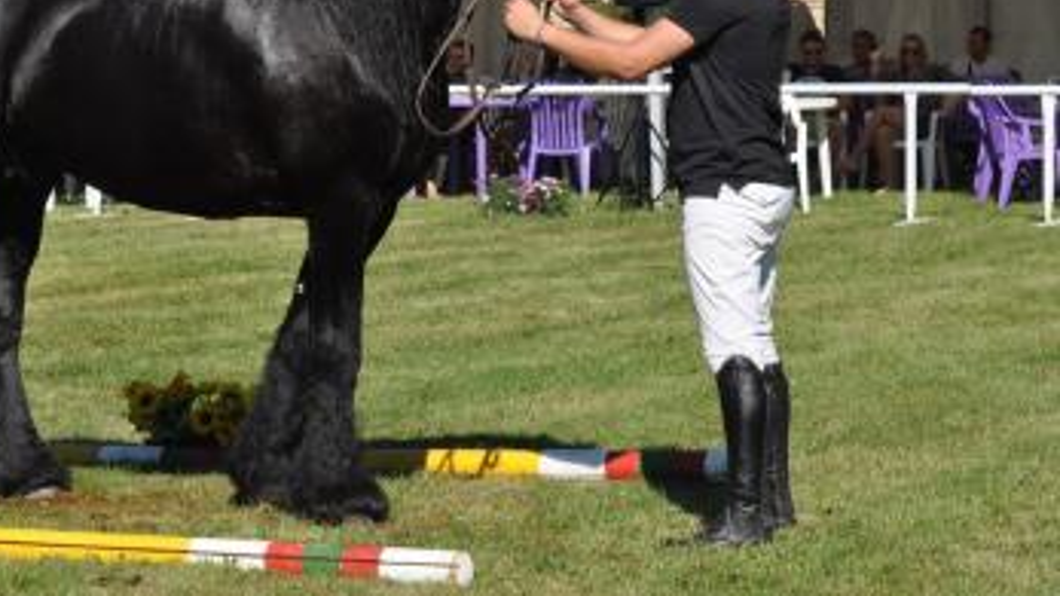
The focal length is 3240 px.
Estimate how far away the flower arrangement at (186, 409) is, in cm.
960.2
